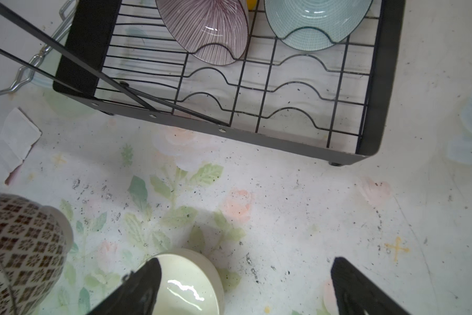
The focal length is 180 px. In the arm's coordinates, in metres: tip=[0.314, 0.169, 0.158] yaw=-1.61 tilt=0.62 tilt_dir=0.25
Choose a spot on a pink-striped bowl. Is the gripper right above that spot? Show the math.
Pink-striped bowl: pixel (207, 25)
Where the gripper would land: (267, 220)
Error right in the picture ~ -0.077 m
Error up in the picture ~ 0.255 m
Picture right, in the arm's axes = (cos(yaw), sin(yaw)) = (cos(-1.61), sin(-1.61)) = (-0.039, -0.999)
Picture up, in the arm's axes = (-sin(yaw), cos(yaw)) = (0.999, -0.039)
Move = error right * picture right + error up * picture up = -0.077 * (-0.039, -0.999) + 0.255 * (0.999, -0.039) = (0.258, 0.067) m
Goal = tip + move = (0.314, 0.169) + (0.258, 0.067) = (0.572, 0.236) m
Distance to move = sqrt(0.258**2 + 0.067**2) = 0.267 m
Lined up (within 0.02 m)? 0.267 >= 0.02, so no
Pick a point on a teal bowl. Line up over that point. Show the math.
Teal bowl: pixel (310, 24)
Where the gripper would land: (267, 220)
Error right in the picture ~ 0.063 m
Error up in the picture ~ 0.238 m
Picture right, in the arm's axes = (cos(yaw), sin(yaw)) = (cos(-1.61), sin(-1.61)) = (-0.039, -0.999)
Picture up, in the arm's axes = (-sin(yaw), cos(yaw)) = (0.999, -0.039)
Move = error right * picture right + error up * picture up = 0.063 * (-0.039, -0.999) + 0.238 * (0.999, -0.039) = (0.235, -0.072) m
Goal = tip + move = (0.314, 0.169) + (0.235, -0.072) = (0.549, 0.097) m
Distance to move = sqrt(0.235**2 + (-0.072)**2) = 0.246 m
Lined up before the move (within 0.02 m)? 0.246 >= 0.02, so no
